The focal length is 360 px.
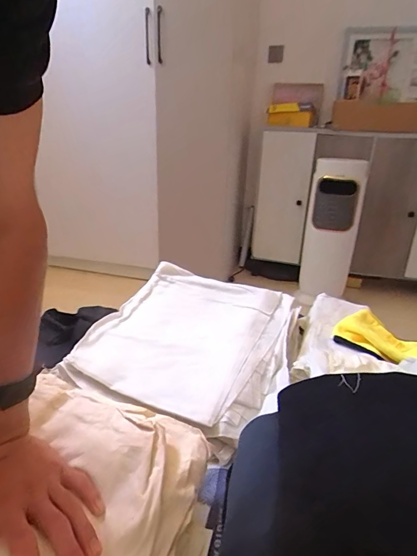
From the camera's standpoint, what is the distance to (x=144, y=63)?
5.523 ft

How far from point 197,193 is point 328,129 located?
0.80 metres

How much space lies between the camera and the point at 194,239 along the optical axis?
2.22m

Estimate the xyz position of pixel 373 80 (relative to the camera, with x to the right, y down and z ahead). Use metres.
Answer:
(0.854, -1.021, 1.886)

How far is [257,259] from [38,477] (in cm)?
199.3

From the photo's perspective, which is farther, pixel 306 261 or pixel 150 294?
pixel 306 261

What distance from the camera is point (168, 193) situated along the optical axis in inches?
85.70

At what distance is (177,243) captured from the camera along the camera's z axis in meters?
2.21

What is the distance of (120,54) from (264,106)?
0.83 meters

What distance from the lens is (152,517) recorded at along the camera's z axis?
342mm

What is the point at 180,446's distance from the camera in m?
0.40

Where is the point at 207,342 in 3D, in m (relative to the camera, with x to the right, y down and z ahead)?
(-0.002, 0.115, 0.652)

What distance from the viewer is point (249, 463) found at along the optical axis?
328 mm

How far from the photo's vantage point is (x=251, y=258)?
2282 mm

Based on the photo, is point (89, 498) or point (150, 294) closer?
point (89, 498)

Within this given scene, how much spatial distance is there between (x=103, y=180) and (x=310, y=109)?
45.52 inches

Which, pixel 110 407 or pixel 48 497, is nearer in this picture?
pixel 48 497

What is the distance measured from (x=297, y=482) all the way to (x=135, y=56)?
1.86 metres

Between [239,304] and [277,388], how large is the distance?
22.6 cm

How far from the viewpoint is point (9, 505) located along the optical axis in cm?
32.0

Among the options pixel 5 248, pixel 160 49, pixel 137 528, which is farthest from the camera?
pixel 160 49

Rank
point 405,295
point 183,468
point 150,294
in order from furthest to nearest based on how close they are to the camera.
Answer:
1. point 405,295
2. point 150,294
3. point 183,468

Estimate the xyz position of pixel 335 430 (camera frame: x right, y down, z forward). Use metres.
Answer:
(0.111, 0.132, 0.317)
